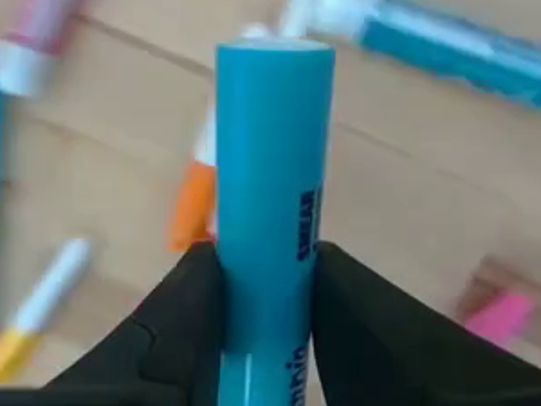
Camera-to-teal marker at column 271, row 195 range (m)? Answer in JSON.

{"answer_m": 0.088}

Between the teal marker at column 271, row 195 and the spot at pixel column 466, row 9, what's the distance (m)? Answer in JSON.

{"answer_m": 0.131}

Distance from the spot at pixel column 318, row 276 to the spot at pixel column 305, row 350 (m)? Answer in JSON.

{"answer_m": 0.014}

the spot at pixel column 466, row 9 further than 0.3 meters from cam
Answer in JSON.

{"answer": false}

